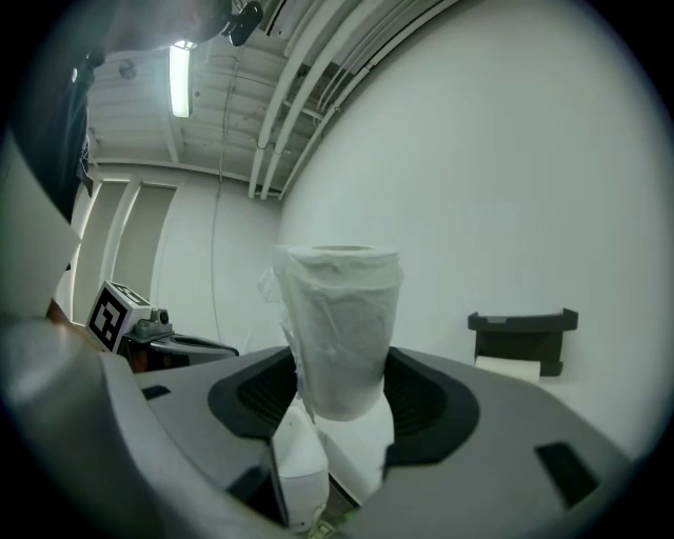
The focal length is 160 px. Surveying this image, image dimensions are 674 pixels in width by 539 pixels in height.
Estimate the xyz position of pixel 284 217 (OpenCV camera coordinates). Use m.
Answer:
(-0.720, -0.686, 1.940)

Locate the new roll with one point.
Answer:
(339, 326)

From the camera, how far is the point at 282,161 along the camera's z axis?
1797 mm

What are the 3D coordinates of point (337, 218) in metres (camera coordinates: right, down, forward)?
(-0.016, -0.267, 0.796)

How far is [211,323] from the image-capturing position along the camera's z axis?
5.149 ft

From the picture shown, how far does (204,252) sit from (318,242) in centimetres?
171.5

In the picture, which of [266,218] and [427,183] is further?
[266,218]

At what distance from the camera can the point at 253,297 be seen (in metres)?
1.891

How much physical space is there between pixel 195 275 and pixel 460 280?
7.830ft

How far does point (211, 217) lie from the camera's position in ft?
5.624

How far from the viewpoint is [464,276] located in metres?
0.297

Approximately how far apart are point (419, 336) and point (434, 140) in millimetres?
577

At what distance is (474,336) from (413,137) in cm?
63.2

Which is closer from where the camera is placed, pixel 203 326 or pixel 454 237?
pixel 454 237

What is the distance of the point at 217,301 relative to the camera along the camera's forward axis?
65.09 inches

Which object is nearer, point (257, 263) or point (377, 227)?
point (377, 227)

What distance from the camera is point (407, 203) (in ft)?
1.480

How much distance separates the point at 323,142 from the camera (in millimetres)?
1184
